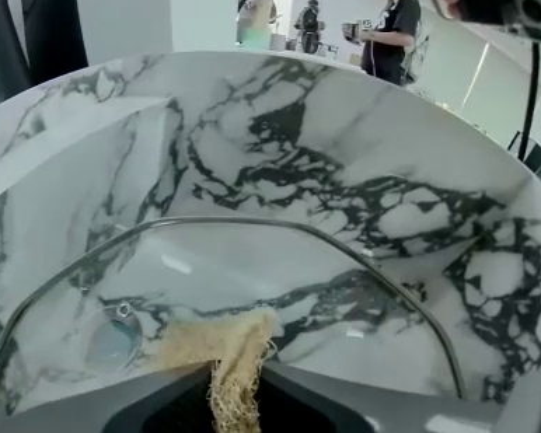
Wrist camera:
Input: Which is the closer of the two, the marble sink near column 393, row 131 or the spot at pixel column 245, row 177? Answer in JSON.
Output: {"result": "marble sink near column 393, row 131"}
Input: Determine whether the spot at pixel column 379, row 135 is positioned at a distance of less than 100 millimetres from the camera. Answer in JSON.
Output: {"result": false}
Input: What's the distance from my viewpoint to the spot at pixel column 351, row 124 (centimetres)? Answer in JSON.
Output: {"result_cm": 16.6}
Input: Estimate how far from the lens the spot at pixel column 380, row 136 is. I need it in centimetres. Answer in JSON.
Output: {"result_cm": 16.4}
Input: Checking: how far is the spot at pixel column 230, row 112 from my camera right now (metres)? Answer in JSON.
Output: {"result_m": 0.192}
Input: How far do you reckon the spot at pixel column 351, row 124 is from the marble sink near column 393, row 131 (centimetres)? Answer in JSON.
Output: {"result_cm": 3.3}
